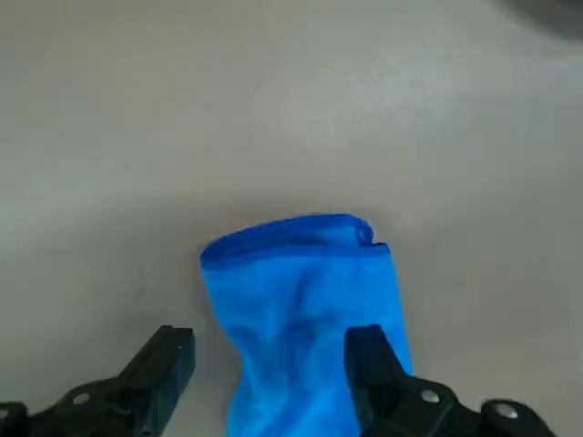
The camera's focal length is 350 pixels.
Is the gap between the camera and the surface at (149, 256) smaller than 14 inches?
yes
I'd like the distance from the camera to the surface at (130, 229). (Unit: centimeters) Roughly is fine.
20 centimeters
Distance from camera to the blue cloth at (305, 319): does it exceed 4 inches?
yes
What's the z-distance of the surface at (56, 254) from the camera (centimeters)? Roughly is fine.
20 centimeters
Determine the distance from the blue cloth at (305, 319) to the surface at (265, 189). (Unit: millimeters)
76 millimeters
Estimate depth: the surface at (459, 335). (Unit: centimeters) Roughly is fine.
23 centimeters
